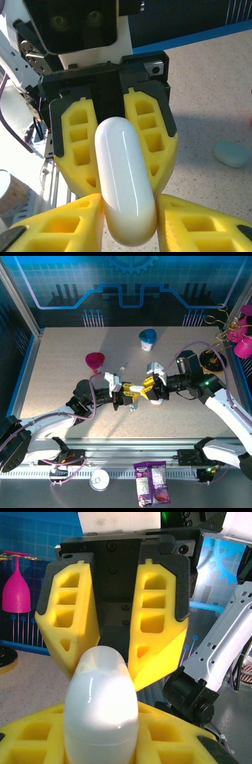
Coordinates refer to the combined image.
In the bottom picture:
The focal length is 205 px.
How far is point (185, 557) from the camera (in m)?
0.10
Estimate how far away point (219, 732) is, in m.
0.46
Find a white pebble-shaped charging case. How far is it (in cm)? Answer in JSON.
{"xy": [99, 707], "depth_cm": 5.1}
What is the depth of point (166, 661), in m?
0.09
